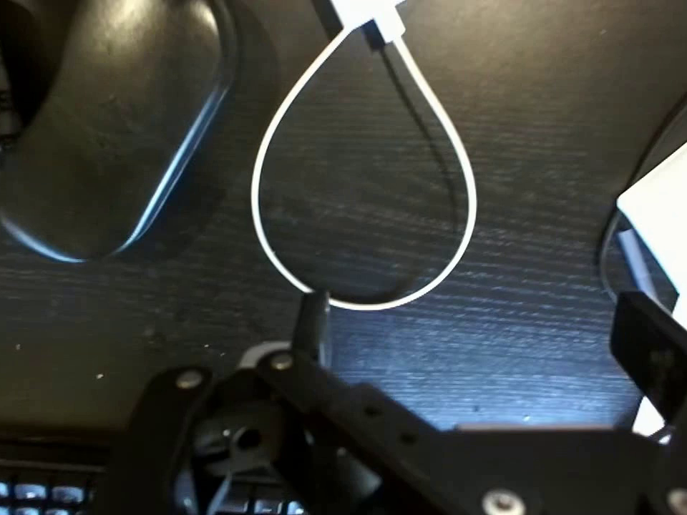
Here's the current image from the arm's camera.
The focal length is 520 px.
Input: How far does the desk at [544, 129] lie from the point of view of this shot? In cm, please. Digits only.
Output: 30.9
Input: So how far away from us is the surface at [249, 119] in this picture? In cm, please. Digits only.
Output: 30.2
Input: Measure how far the desk at [544, 129] and the mouse at [116, 136] are from each other. In cm, please. Digits only.
Output: 24.3
Input: What's the spatial distance between the surface at [21, 130] and the surface at [177, 201]? In cm, please. Digits only.
Output: 8.4
Input: Range to the mouse at [116, 136]? In cm, please. Digits only.
Output: 28.9
